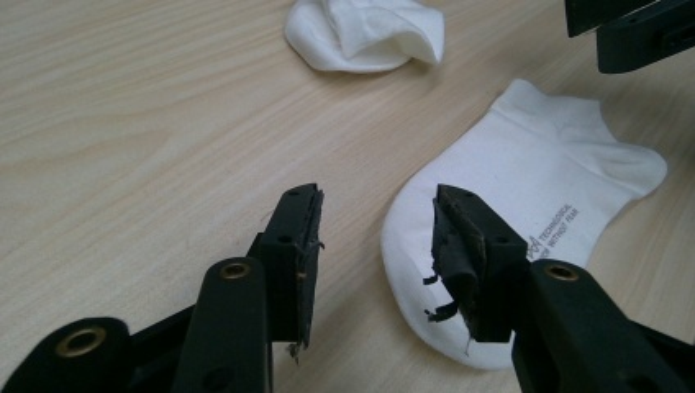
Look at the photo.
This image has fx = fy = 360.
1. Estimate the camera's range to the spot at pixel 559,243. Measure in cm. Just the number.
16.2
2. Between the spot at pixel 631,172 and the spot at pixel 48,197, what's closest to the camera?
spot at pixel 48,197
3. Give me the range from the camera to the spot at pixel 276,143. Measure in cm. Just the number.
16.3
